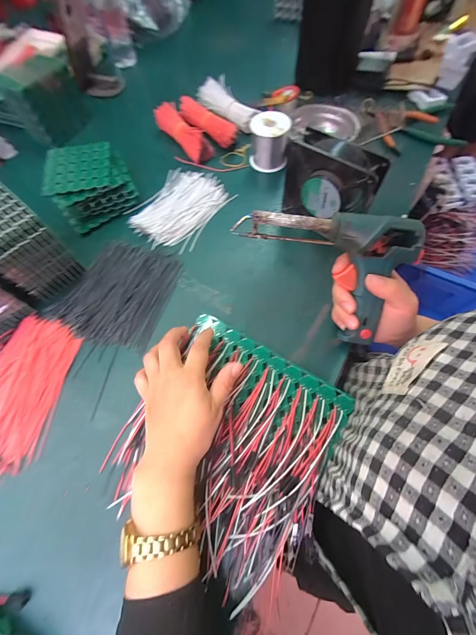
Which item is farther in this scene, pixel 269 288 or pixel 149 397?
pixel 269 288

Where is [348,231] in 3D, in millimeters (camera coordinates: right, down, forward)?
(111, -86, 263)

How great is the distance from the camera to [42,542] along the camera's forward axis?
10.32 inches

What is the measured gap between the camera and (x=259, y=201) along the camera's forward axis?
0.455 meters

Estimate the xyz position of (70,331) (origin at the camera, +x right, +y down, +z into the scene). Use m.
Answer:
(-0.224, 0.019, 0.350)

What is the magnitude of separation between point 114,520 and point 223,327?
23.4cm

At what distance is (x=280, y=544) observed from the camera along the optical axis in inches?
9.87

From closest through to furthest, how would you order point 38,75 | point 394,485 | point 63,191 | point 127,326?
point 394,485, point 127,326, point 63,191, point 38,75

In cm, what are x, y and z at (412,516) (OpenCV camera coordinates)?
(9.8, 11.2, 14.7)

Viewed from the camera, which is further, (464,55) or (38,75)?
(464,55)

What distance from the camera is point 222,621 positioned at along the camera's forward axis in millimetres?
231

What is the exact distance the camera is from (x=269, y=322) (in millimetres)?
357

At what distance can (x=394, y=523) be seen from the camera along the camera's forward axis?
0.151 m

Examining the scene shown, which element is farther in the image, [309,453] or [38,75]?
[38,75]

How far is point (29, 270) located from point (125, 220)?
6.57 inches

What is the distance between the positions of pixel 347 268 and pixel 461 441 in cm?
18.2

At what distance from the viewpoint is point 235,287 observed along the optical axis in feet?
1.249

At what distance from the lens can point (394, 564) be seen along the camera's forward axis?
0.435 ft

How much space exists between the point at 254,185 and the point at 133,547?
1.677 ft

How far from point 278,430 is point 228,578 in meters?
0.140

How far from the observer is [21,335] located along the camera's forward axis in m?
0.351

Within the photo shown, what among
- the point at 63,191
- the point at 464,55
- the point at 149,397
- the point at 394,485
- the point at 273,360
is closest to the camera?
the point at 394,485

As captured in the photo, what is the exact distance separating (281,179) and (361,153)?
18.4cm
